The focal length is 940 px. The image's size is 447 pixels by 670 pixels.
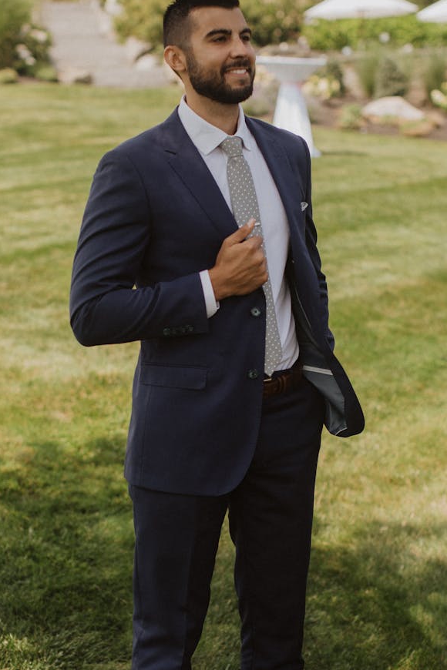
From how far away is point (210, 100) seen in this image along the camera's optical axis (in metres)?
2.58

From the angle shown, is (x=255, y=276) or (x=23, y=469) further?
(x=23, y=469)

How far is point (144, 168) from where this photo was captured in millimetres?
2509

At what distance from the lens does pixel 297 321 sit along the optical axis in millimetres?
2798

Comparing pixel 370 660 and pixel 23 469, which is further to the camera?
pixel 23 469

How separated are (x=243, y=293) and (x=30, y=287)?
6.16 metres

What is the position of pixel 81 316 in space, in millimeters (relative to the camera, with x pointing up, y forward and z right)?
(49, 2542, -385)

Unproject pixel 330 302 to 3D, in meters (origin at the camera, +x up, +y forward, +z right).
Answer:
(0.29, 8.25, 0.93)

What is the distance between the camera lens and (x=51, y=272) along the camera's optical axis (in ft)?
29.2

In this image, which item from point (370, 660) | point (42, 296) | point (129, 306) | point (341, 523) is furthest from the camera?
point (42, 296)

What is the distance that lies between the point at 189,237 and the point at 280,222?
0.31 metres

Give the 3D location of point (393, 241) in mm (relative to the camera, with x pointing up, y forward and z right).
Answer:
(1022, 10311, 1853)

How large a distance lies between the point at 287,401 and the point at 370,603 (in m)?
1.83

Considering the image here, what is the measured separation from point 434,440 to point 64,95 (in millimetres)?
16950

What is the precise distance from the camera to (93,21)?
33.3 meters

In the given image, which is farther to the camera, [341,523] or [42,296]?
[42,296]

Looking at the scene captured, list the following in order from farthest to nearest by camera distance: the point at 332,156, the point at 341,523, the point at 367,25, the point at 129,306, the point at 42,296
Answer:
the point at 367,25, the point at 332,156, the point at 42,296, the point at 341,523, the point at 129,306

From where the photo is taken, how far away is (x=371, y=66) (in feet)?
71.4

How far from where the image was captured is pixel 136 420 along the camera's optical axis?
270 cm

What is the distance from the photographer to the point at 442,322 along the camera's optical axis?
26.2 ft

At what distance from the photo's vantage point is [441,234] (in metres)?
10.7

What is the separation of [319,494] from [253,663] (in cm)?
227

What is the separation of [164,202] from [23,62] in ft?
74.9
